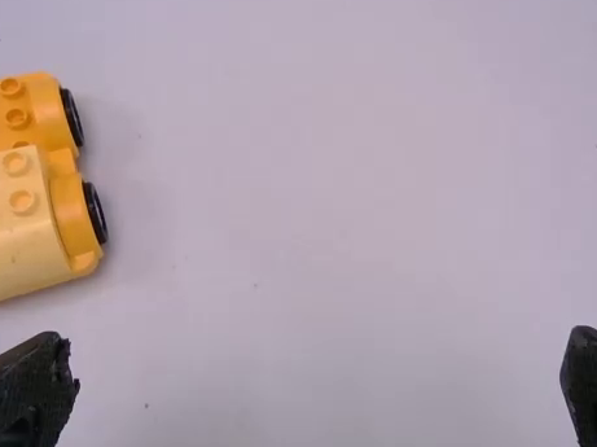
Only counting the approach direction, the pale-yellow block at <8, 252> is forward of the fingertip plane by 3.0 in.
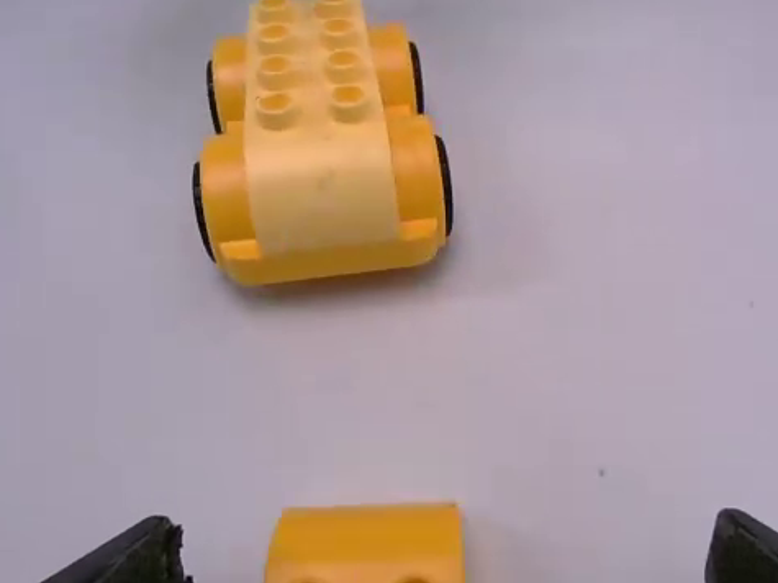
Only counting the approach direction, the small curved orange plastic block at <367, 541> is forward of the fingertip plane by 0.2 in.
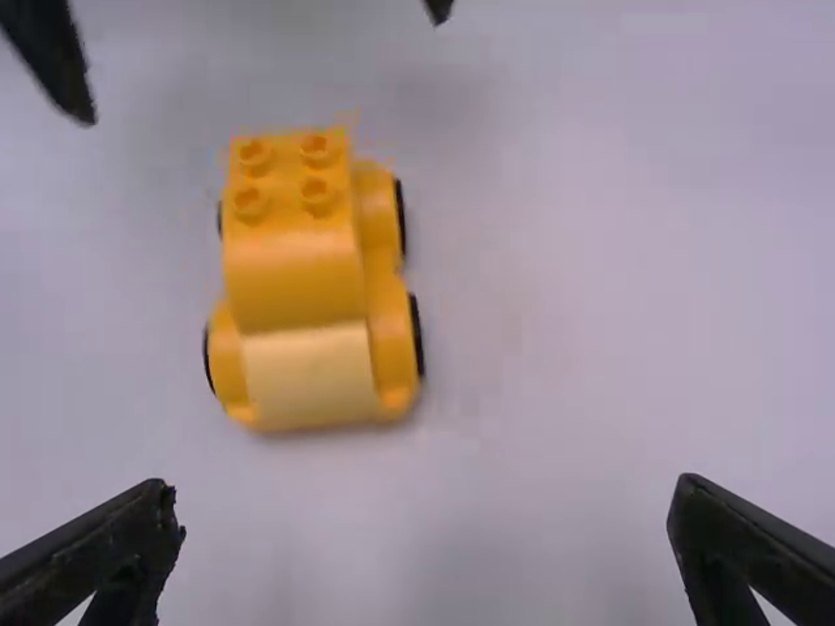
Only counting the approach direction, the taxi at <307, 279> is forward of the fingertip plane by 1.9 in.
